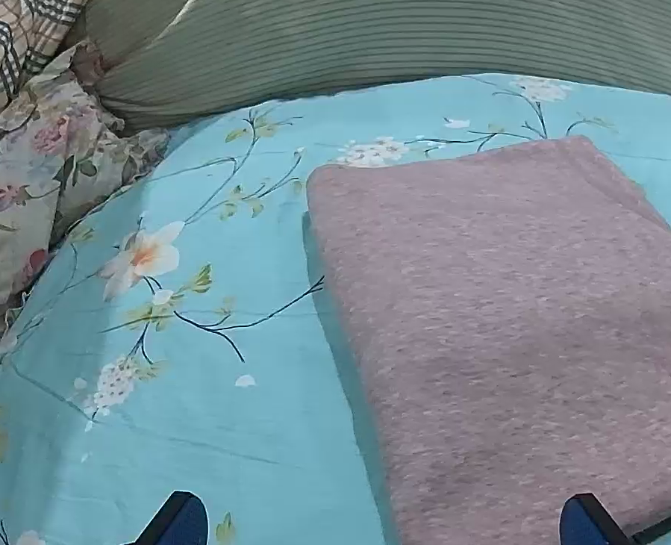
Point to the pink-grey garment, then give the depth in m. <534, 352>, 0.20 metres
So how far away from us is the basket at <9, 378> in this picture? can't see any basket
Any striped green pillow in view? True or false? true
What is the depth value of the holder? holder not found
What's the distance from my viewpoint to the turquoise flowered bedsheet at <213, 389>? approx. 0.27 metres
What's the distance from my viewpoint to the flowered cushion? approx. 0.42 metres
